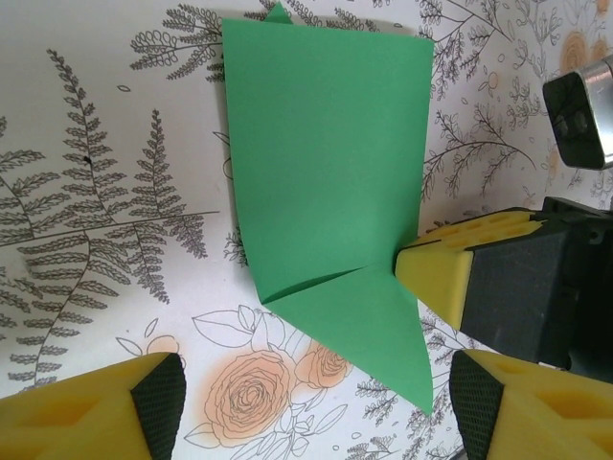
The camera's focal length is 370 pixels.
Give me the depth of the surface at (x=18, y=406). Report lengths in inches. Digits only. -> 2.6
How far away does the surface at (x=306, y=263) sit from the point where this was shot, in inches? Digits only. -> 6.0
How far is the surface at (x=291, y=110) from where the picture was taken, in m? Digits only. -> 0.136
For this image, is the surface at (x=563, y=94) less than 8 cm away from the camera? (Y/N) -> N
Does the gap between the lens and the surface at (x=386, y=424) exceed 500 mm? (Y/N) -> N
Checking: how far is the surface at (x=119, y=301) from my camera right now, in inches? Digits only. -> 4.6
